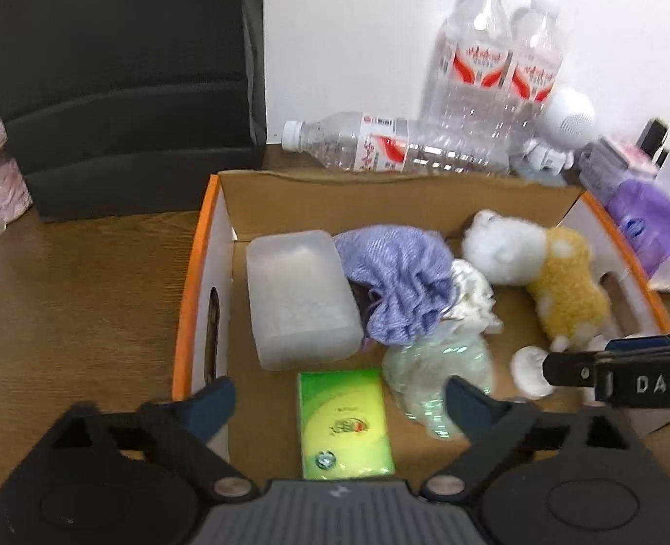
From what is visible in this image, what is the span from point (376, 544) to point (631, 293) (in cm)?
29.9

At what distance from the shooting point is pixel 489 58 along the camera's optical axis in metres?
0.280

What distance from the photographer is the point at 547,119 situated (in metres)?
0.331

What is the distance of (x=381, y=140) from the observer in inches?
12.28

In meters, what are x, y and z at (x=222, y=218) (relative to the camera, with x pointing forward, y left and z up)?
(0.246, 0.079, 0.039)

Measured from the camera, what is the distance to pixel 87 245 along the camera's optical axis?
28.3 cm

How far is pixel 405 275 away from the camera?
0.632ft

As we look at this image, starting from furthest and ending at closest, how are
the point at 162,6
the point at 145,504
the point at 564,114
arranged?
the point at 564,114 → the point at 162,6 → the point at 145,504

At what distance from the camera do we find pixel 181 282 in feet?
0.871

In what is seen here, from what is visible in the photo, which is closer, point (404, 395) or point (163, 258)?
point (404, 395)

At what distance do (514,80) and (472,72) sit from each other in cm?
4.9

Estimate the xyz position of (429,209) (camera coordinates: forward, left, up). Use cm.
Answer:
(28.2, -7.6, 5.1)

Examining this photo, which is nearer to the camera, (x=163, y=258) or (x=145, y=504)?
(x=145, y=504)

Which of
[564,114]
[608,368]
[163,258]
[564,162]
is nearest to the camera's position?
[608,368]

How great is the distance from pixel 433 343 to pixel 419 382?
22 millimetres

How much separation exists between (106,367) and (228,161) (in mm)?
188

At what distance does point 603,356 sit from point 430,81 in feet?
1.071

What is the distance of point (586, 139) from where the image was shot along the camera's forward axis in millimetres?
331

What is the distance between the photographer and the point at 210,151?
0.904 ft

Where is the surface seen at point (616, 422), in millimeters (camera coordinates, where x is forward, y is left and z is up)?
(68, -74, -39)

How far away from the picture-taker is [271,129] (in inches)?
15.44

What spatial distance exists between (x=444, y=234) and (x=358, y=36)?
219 mm

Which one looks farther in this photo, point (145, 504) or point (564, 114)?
point (564, 114)
